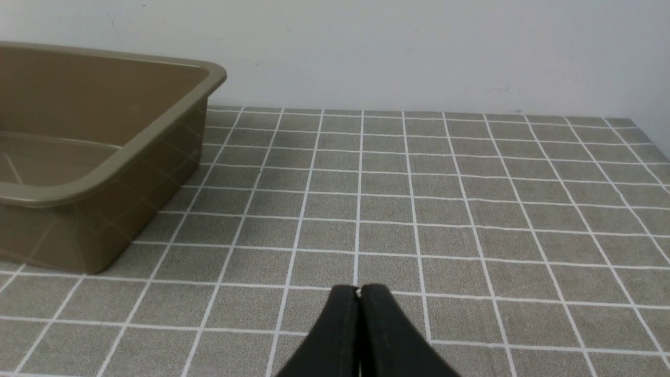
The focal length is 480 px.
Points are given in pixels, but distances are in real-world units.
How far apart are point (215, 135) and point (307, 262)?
22.8 cm

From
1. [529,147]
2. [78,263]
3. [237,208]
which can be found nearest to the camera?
[78,263]

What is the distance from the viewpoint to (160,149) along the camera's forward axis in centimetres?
36.8

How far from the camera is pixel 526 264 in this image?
363mm

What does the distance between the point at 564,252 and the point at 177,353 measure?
0.969 feet

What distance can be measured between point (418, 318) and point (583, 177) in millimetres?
266

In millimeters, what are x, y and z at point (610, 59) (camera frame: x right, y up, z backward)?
(317, 149, -547)

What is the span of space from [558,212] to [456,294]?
15.2cm

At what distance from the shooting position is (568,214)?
42.0cm

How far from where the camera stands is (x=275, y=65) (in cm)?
56.0

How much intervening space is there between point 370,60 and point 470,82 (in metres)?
0.123

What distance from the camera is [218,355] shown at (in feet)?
0.954

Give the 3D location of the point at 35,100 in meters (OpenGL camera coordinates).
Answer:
(-0.297, 0.088, -0.482)

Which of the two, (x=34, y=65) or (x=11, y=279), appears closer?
(x=11, y=279)

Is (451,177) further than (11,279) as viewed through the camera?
Yes

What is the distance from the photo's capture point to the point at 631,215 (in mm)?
421

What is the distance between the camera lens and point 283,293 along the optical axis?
335mm

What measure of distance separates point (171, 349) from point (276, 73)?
1.181 ft

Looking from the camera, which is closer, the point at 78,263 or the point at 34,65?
the point at 78,263

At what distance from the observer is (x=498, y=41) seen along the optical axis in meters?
0.537

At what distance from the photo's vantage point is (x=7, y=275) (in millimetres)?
344

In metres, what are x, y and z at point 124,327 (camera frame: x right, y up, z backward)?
(-0.135, -0.089, -0.308)

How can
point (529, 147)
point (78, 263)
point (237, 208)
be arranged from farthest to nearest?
point (529, 147) > point (237, 208) > point (78, 263)
